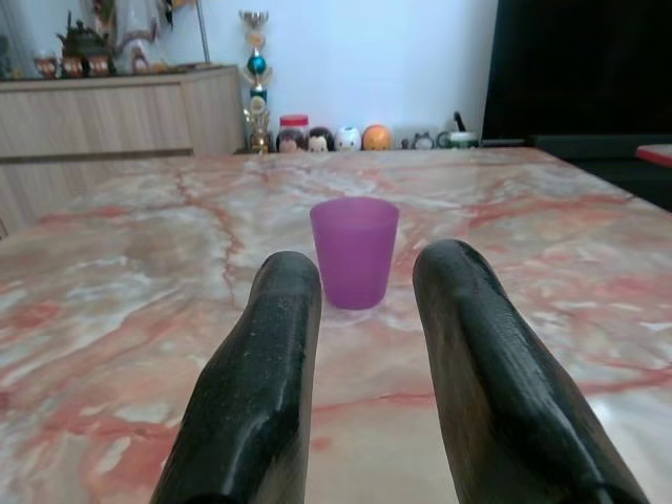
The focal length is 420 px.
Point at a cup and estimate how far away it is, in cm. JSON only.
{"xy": [355, 252], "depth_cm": 33.4}
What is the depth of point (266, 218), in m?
0.58
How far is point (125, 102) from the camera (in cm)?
99.4
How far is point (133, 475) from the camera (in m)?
0.23
